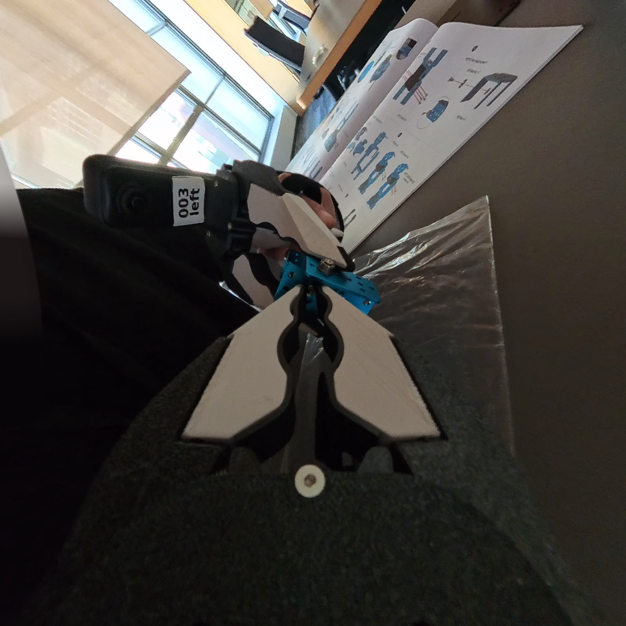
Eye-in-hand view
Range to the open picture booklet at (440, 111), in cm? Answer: 25.9 cm.
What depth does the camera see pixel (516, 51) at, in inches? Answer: 8.4 in.
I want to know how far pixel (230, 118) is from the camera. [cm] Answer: 352.4 cm.
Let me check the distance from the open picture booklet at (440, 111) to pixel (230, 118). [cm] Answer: 424.2 cm.
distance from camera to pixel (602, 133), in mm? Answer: 143 mm.
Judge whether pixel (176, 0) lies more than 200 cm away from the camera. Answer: Yes.
